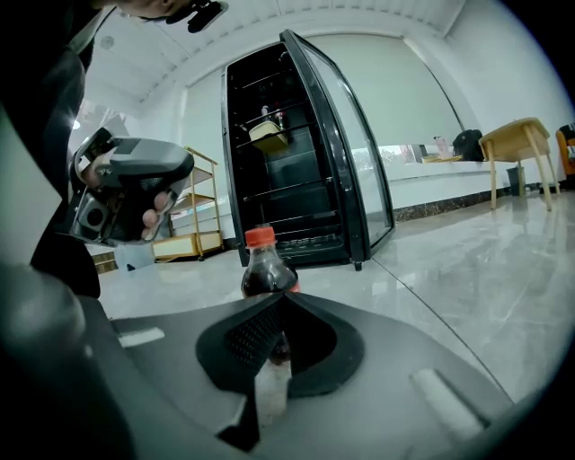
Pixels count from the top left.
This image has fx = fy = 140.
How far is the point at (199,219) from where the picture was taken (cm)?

about 111.7 cm

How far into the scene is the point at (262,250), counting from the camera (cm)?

about 12.3 cm

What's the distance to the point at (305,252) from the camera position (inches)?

about 15.3 in

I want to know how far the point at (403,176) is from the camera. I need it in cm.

about 73.2 cm

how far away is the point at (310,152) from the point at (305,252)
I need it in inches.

about 21.2 in

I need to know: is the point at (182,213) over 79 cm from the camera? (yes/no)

yes

